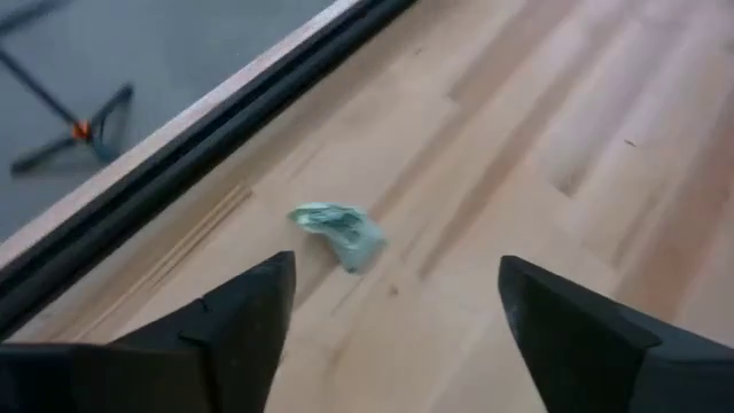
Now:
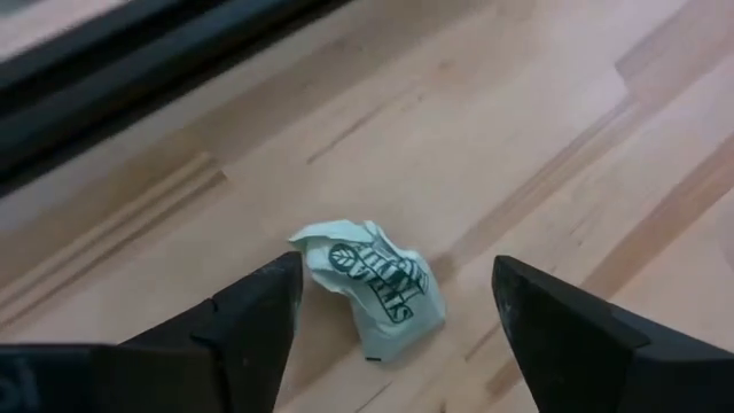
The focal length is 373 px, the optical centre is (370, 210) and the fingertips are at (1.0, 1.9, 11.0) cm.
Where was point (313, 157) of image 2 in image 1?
[294, 175]
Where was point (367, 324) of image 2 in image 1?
[340, 246]
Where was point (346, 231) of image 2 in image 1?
[317, 205]
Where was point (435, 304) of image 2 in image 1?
[377, 233]
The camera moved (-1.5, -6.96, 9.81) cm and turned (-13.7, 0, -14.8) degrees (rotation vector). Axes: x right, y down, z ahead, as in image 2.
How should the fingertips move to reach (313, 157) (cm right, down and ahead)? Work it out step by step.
Same point in image 1: (294, 175)
Lens distortion: small
With the camera's turn undone = (294, 175) rotated by (13.7, 0, 14.8) degrees = (314, 62)
Disparity in y = 62 - 157 = -95 px
Pixels from centre = 62 - 210 = -148 px
Depth = (focal length * move down - pixels from centre * move ahead) / disparity = (373 * (-6.96) - (-148) * 9.81) / (-95) = (-2596.08 - (-1451.88)) / (-95) = -1144.2 / (-95) = 12.0 cm
Right of the camera = (x - centre x) * depth / focal length = (313 - 370) * 12.0 / 373 = -1.8 cm
Down from the camera = (y - centre y) * depth / focal length = (157 - 210) * 12.0 / 373 = -1.7 cm
Offset = (right, down, depth) - fingertips = (-1.8, -1.7, 12.0) - (1.0, 1.9, 11.0) = (-2.8, -3.6, 1.0) cm
Would the fingertips close on that exact spot? no
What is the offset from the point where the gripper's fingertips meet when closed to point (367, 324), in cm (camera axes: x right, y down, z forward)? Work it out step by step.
Same point in image 1: (340, 246)
Lens distortion: small
With the camera's turn undone = (340, 246) rotated by (13.7, 0, 14.8) degrees = (343, 148)
Disparity in y = 148 - 324 = -176 px
Pixels from centre = 148 - 210 = -62 px
Depth = (focal length * move down - pixels from centre * move ahead) / disparity = (373 * (-6.96) - (-62) * 9.81) / (-176) = (-2596.08 - (-608.22)) / (-176) = -1987.86 / (-176) = 11.3 cm
Right of the camera = (x - centre x) * depth / focal length = (367 - 370) * 11.3 / 373 = -0.1 cm
Down from the camera = (y - centre y) * depth / focal length = (324 - 210) * 11.3 / 373 = 3.5 cm
Offset = (right, down, depth) - fingertips = (-0.1, 3.5, 11.3) - (1.0, 1.9, 11.0) = (-1.1, 1.6, 0.3) cm
Would the fingertips close on that exact spot? maybe
